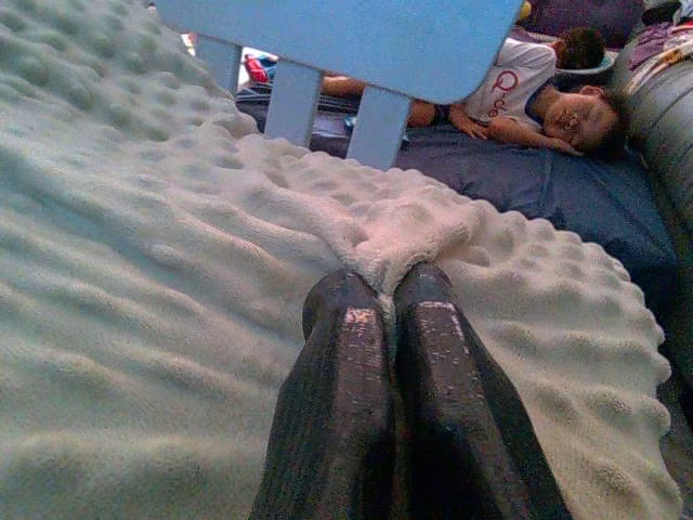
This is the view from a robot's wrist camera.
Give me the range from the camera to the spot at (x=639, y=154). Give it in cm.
101.3
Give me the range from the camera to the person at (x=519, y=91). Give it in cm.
101.7
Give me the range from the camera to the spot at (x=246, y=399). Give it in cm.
9.2
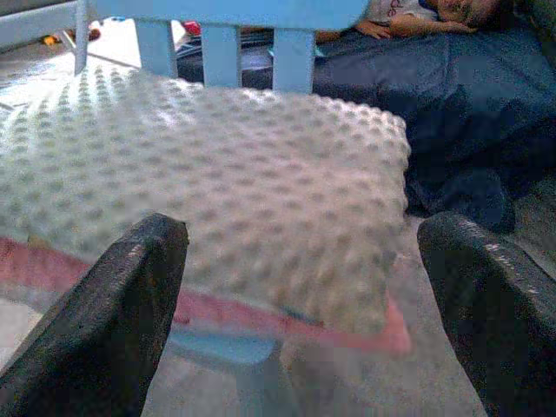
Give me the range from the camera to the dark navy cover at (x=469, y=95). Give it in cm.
69.6
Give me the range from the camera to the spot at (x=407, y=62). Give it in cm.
80.3
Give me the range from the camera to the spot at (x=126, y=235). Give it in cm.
8.3
